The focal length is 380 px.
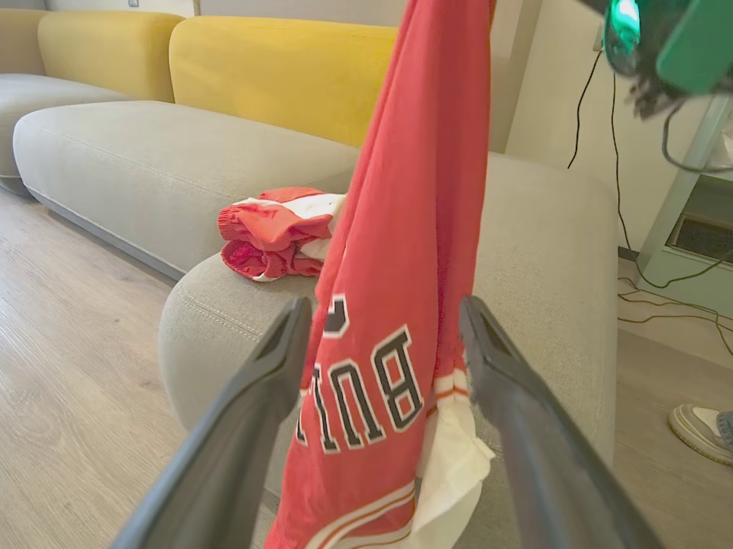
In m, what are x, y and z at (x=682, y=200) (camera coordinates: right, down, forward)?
(0.992, -0.232, 1.077)

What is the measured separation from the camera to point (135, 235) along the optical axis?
3.212 feet

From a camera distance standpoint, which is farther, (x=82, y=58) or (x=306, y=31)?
(x=82, y=58)

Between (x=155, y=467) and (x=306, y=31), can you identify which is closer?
(x=155, y=467)

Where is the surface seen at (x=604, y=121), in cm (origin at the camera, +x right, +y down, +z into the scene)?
(81.2, -52.5, 119.1)

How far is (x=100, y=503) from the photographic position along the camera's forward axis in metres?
0.579

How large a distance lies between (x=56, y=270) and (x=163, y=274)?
0.293 meters

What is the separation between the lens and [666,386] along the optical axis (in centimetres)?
83.9

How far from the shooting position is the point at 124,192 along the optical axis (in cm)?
93.4

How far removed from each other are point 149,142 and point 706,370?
1.553 metres

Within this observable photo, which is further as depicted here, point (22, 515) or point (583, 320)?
point (22, 515)

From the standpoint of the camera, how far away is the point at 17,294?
0.986 metres

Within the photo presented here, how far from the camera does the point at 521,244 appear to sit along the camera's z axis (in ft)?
1.892

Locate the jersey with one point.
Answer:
(405,229)

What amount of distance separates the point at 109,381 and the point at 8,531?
0.923 ft

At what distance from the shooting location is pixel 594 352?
16.07 inches

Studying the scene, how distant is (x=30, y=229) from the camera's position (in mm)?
1279

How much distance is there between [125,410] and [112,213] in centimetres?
54.9
